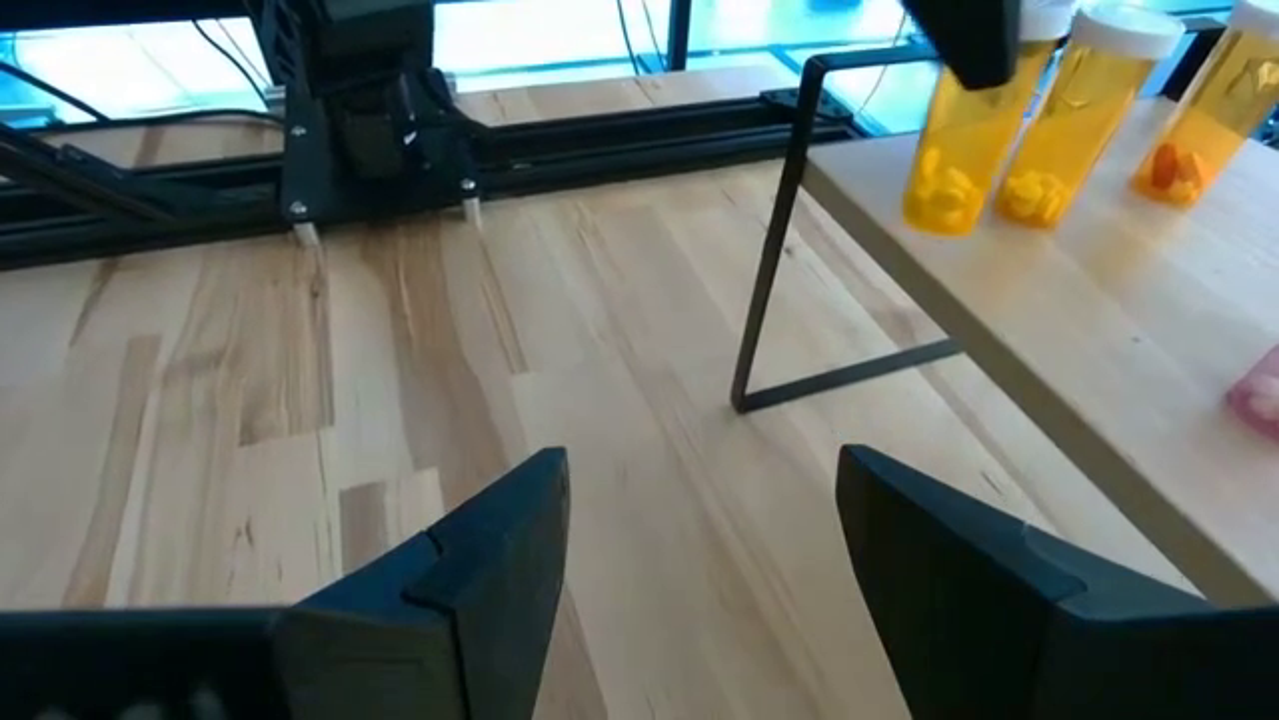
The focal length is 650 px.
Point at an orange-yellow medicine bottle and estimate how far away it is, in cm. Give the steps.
Location: (974, 117)
Edge pixels: (936, 86), (1019, 126)
Span in the image = √((1019 − 936)² + (126 − 86)²) = 92 px
Actual span ≈ 2.5 cm
Depth = focal length × actual span ÷ span in the image = 650 × 2.5 ÷ 92 = 17.7 cm
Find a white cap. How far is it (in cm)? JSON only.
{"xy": [1130, 31], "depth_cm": 17.0}
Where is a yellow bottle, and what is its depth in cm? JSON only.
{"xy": [1232, 97], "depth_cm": 20.6}
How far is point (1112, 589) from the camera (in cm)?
6.0
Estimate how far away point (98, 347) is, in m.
0.35
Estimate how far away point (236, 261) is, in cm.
40.4
